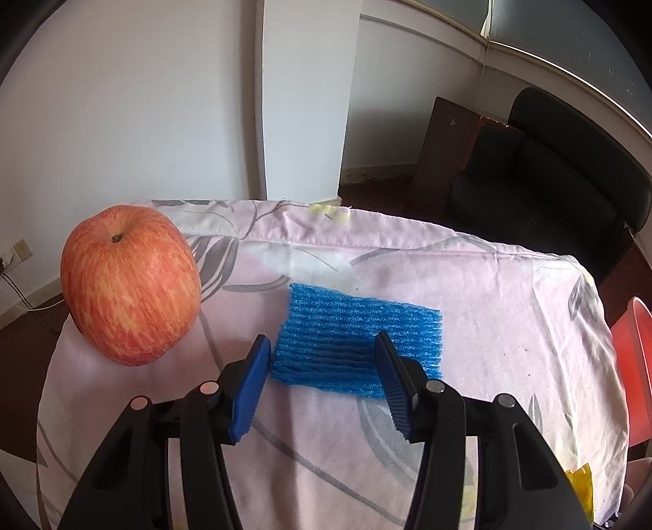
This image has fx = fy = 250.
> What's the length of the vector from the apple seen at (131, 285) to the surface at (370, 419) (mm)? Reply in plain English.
About 123 millimeters, straight-line.
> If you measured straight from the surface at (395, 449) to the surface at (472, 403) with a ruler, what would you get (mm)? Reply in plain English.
The distance is about 52 millimeters.
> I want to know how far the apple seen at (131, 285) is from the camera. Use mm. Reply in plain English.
Roughly 80 millimeters from the viewpoint.
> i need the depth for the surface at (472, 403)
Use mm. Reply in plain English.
Depth: 68 millimeters.
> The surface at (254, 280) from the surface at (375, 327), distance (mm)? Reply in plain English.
About 78 millimeters, straight-line.
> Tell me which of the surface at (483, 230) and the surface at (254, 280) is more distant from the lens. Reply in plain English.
I think the surface at (483, 230).
